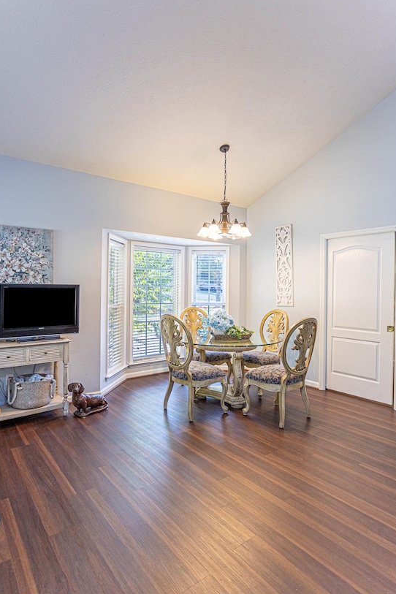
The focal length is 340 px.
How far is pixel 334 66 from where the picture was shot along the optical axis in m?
3.32

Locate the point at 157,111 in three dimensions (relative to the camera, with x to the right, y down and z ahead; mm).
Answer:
(-414, -1875, 3387)

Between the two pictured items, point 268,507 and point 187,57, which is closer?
point 268,507

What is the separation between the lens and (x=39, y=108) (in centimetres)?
306

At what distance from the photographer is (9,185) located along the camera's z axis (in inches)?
139

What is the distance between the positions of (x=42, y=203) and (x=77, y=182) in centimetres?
51

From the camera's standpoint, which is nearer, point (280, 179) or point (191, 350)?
point (191, 350)

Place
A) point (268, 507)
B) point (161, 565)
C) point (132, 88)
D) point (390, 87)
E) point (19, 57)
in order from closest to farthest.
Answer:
1. point (161, 565)
2. point (268, 507)
3. point (19, 57)
4. point (132, 88)
5. point (390, 87)

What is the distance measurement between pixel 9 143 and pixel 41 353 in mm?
2181

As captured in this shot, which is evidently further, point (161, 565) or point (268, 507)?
point (268, 507)

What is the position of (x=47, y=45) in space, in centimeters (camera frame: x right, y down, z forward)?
(-114, -190, 250)

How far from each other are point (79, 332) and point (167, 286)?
6.25 ft

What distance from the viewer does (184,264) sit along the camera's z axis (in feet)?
18.7

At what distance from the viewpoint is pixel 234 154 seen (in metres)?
4.33

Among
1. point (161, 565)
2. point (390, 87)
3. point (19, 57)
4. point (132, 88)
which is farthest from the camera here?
point (390, 87)

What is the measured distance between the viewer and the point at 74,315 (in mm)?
3728

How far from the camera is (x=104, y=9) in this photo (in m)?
2.36

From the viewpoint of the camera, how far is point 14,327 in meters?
3.36

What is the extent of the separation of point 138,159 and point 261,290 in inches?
110

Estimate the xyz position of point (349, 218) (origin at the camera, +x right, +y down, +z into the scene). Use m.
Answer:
(1.92, -1.00, 4.37)

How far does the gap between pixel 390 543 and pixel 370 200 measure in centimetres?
355

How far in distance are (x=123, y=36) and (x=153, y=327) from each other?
3.78 metres

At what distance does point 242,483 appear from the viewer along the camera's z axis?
2.36 metres
